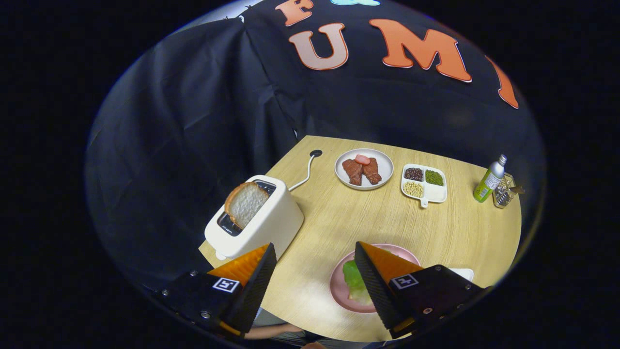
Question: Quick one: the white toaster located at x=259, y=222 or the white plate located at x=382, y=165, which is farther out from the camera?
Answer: The white plate

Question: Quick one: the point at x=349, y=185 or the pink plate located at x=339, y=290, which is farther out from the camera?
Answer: The point at x=349, y=185

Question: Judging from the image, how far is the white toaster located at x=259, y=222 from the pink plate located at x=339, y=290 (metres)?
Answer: 0.239 metres

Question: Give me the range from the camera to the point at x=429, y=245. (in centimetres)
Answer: 29.2 centimetres

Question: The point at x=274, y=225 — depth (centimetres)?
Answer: 31.4 centimetres

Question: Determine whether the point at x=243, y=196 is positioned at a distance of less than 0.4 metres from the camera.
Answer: Yes

